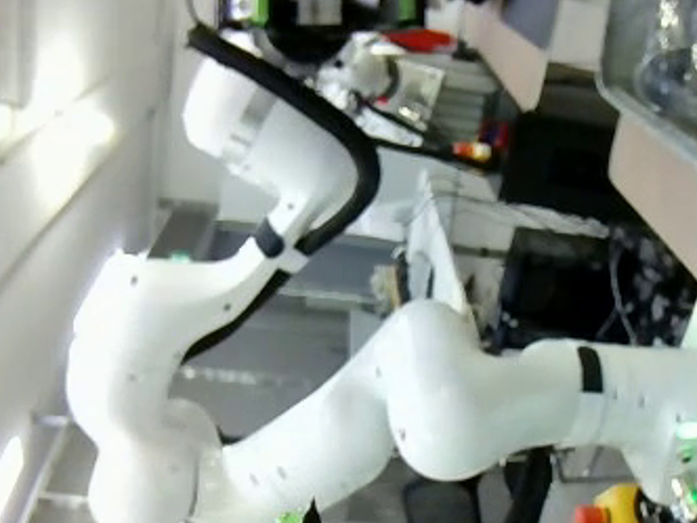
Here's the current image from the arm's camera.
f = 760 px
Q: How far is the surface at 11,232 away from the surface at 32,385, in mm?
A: Approx. 745 mm
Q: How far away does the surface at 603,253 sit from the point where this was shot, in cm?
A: Approx. 277.8 cm
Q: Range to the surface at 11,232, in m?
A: Approx. 2.907 m
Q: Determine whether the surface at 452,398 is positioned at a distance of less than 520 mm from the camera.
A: No
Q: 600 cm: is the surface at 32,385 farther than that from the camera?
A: No
